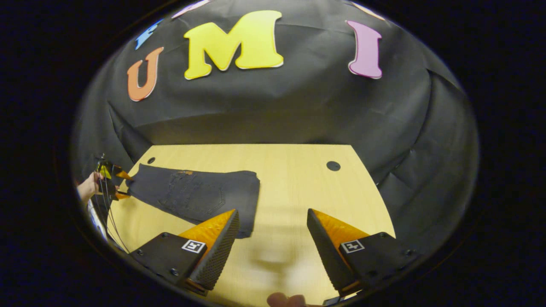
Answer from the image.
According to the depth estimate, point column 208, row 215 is 27.8 centimetres from the camera.
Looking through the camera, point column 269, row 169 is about 46.7 centimetres away.
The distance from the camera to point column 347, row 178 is 41.8 centimetres.
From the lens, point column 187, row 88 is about 37.9 centimetres away.
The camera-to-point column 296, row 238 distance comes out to 27.1 centimetres.
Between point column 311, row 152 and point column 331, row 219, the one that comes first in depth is point column 331, row 219.
